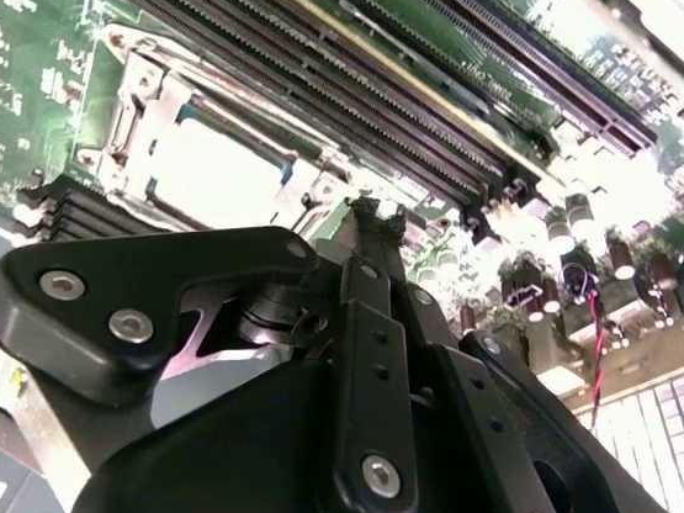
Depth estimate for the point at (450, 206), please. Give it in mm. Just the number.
178
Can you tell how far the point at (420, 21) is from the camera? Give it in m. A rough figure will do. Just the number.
0.14
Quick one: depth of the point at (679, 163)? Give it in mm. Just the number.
153
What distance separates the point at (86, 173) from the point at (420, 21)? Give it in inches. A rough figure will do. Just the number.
6
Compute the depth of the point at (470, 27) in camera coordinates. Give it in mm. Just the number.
125
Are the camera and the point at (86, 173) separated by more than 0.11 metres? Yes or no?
Yes
